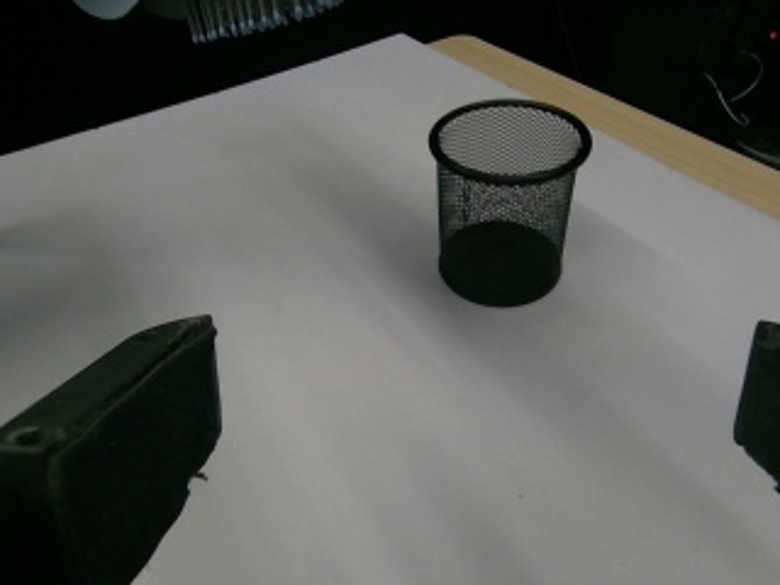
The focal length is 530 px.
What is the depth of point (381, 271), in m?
0.366
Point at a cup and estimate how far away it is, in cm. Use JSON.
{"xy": [513, 145], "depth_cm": 33.8}
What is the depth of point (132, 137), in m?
0.518
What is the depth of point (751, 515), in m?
0.239
